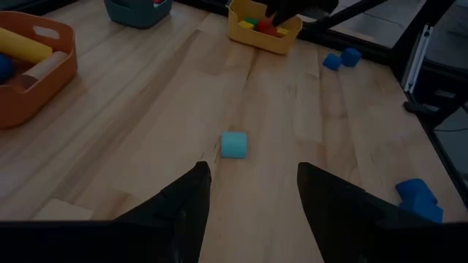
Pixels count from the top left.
Input: From this vantage point, how far off is the light blue block? (Unit: cm)
Output: About 28.1 cm
Input: How big is the sideways gap from the hand to the light blue block, and which way? (Unit: cm)
Output: 1.2 cm left
